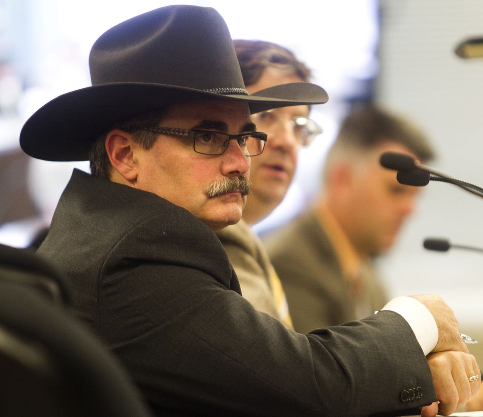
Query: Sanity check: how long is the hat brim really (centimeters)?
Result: About 36.7 centimeters
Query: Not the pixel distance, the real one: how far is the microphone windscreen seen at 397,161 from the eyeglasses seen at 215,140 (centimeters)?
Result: About 21.7 centimeters
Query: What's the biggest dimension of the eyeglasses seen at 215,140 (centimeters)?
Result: About 15.0 centimeters
